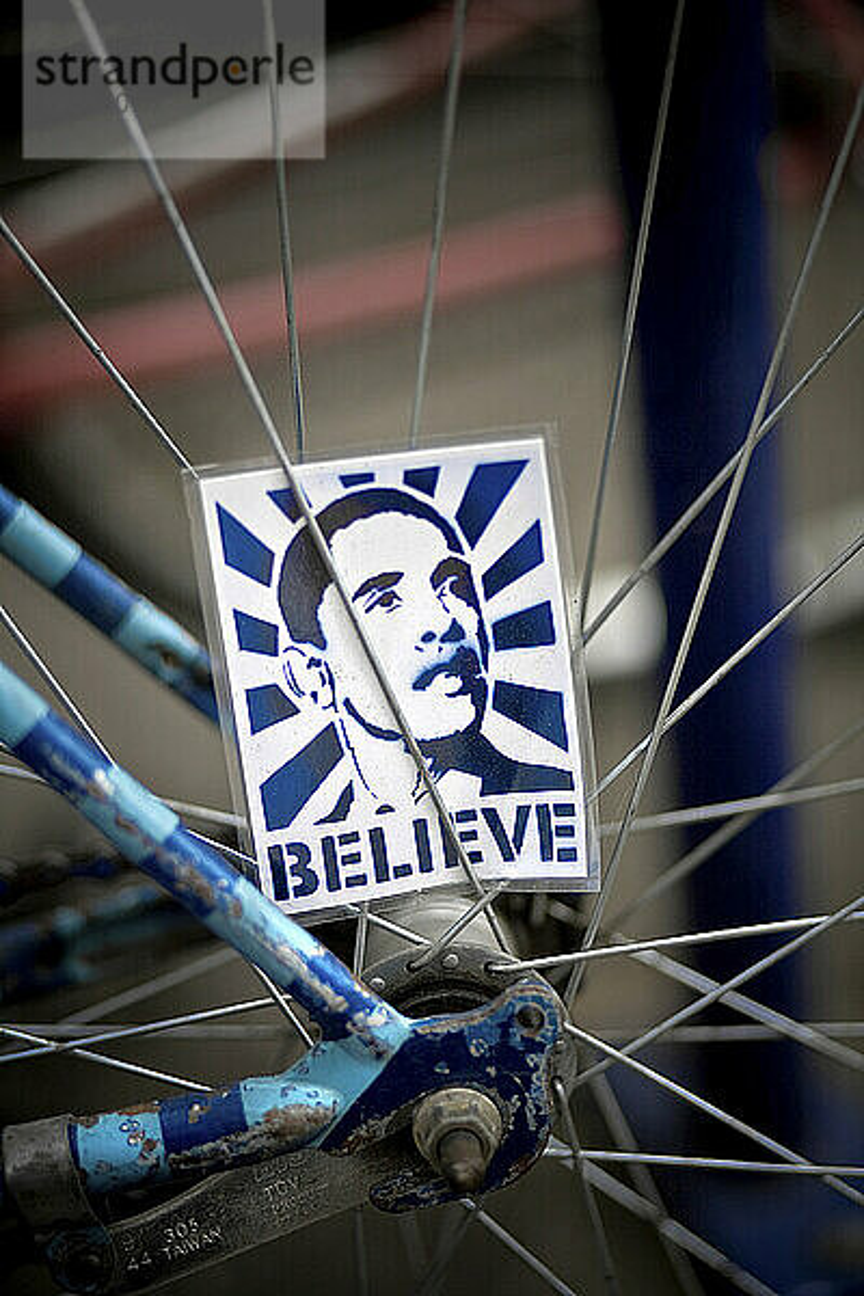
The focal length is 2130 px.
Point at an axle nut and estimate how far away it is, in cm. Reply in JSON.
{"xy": [459, 1135], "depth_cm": 39.1}
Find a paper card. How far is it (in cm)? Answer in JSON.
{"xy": [437, 659], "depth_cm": 42.4}
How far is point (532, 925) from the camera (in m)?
0.522
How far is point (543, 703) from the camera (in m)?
0.425
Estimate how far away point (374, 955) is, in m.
0.434
